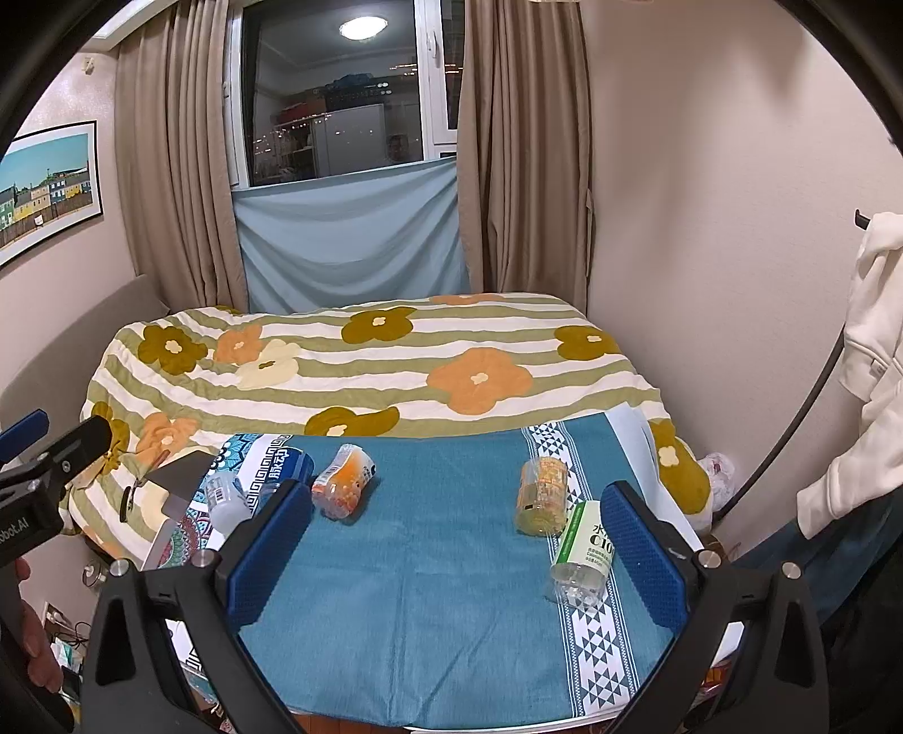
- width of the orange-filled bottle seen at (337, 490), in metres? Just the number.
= 0.053
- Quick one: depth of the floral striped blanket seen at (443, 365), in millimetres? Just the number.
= 995
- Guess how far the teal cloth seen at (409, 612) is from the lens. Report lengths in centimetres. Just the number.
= 30.4
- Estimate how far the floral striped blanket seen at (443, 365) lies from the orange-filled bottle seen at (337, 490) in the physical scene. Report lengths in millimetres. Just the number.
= 650
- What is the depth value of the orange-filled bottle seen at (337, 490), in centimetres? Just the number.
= 38.1
